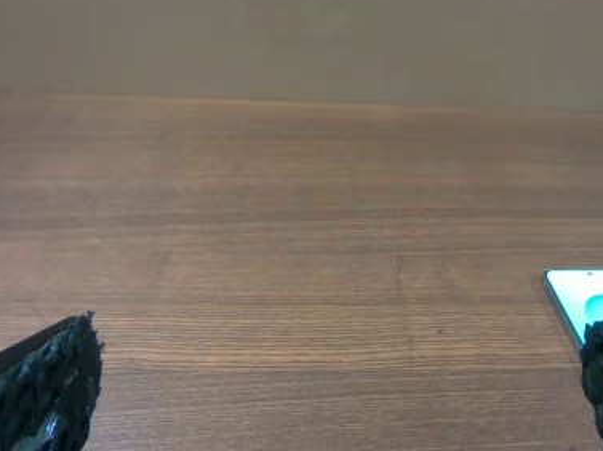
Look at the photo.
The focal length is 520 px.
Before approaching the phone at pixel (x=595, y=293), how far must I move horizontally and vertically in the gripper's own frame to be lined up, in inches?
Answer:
It's 6.6 in to the right and 6.5 in down.
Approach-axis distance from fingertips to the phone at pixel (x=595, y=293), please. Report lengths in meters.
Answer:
0.211 m.
